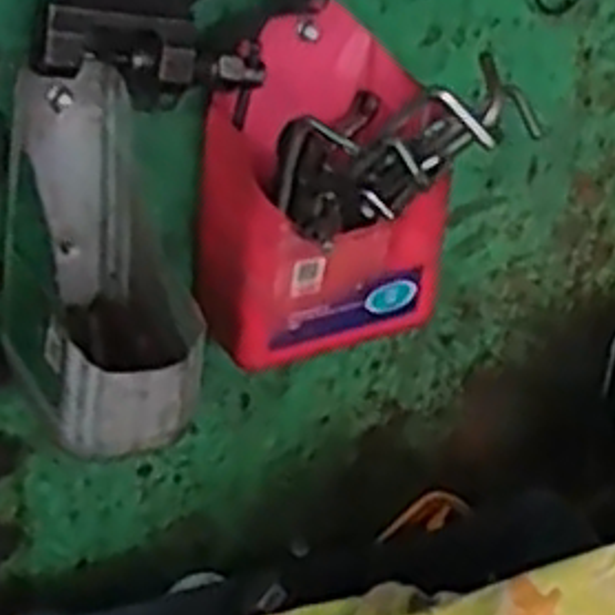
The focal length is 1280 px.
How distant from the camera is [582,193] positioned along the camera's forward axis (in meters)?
0.744

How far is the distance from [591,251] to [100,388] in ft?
1.212

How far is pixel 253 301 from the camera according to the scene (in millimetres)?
576

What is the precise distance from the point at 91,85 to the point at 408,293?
18.1cm

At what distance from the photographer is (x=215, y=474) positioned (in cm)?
69.8

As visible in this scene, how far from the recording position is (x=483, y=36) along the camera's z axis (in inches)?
25.76

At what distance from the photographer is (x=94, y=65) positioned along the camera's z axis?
53.8cm

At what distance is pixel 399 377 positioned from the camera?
0.737 metres

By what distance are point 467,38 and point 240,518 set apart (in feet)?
0.965

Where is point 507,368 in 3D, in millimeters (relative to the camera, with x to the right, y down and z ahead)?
(124, 38, 781)

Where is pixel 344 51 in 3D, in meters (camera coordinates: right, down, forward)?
(0.018, -0.122, 0.607)

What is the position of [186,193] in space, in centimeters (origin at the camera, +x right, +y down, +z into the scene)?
(-5.5, -5.3, 59.5)

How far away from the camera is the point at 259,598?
620 mm

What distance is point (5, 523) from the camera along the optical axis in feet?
2.109

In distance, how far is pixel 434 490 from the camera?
2.588 ft
